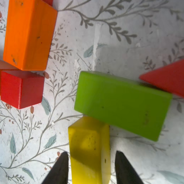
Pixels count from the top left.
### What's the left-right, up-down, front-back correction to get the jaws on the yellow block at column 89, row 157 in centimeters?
left: 0.4 centimetres, up: 0.4 centimetres, back: 0.2 centimetres

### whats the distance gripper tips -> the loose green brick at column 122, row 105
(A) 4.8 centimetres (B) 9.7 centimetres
(A) 4.8 centimetres

